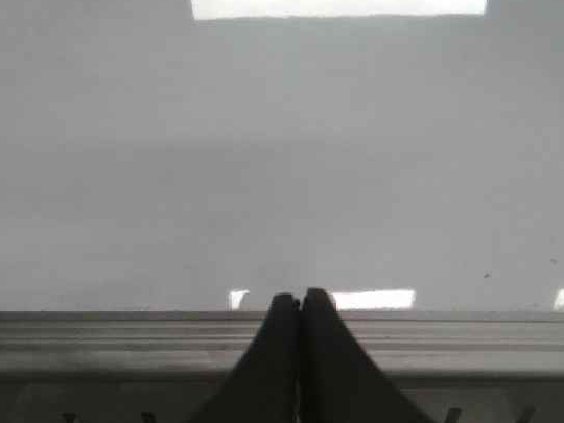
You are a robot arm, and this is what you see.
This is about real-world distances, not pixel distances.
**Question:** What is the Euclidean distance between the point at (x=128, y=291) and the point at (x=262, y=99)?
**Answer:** approx. 9.1 cm

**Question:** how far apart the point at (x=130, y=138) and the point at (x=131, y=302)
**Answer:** approx. 6.3 cm

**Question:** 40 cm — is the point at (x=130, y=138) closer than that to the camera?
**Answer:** yep

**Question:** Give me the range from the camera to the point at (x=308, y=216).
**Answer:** approx. 20.0 cm

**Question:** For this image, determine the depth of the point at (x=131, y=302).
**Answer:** approx. 19.4 cm

